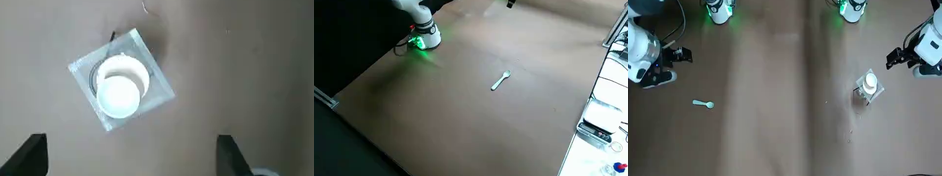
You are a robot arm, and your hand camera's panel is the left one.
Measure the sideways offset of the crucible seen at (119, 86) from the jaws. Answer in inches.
1.6 inches to the left or so.
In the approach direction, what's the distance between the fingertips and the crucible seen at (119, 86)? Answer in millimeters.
274 millimeters.
